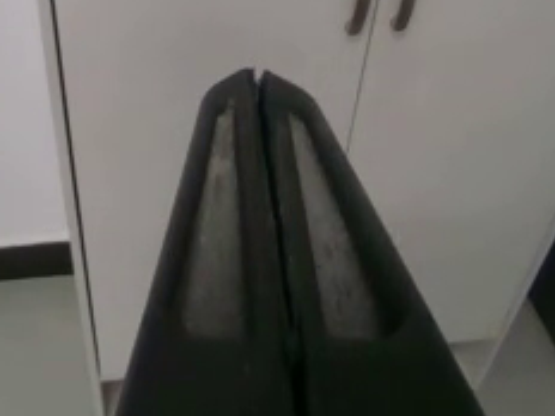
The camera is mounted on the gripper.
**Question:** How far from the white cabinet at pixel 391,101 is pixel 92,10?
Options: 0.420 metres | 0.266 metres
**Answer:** 0.266 metres

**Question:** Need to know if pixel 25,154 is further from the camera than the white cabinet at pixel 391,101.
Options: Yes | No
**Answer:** Yes

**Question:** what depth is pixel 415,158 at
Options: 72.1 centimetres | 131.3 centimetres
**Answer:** 72.1 centimetres

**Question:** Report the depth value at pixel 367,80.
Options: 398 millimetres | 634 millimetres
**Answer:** 634 millimetres

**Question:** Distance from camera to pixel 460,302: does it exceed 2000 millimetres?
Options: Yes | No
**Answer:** No

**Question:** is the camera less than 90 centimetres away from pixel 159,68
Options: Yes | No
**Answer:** Yes

